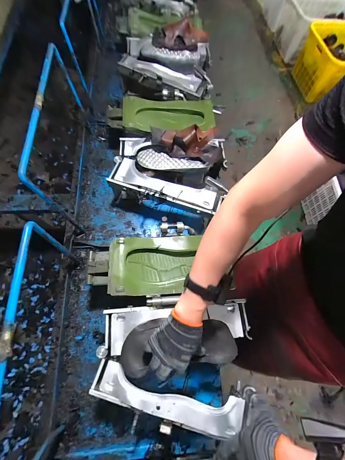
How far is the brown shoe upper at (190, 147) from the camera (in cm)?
72.4
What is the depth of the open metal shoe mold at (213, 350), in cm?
54.4
